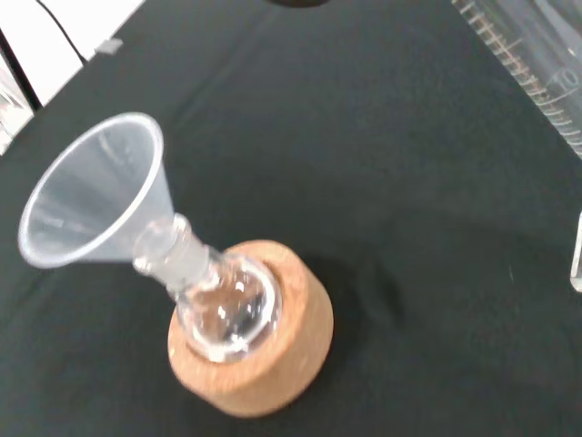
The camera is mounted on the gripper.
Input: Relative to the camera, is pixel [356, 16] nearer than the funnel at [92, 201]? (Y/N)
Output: N.
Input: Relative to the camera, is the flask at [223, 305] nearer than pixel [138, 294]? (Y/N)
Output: Y.
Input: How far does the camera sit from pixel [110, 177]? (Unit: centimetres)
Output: 23.2 centimetres.
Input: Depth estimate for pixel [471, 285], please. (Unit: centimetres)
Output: 25.7 centimetres.
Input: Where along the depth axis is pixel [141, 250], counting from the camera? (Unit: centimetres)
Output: 21.5 centimetres.
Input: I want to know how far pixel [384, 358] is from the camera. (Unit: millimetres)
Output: 255 millimetres.
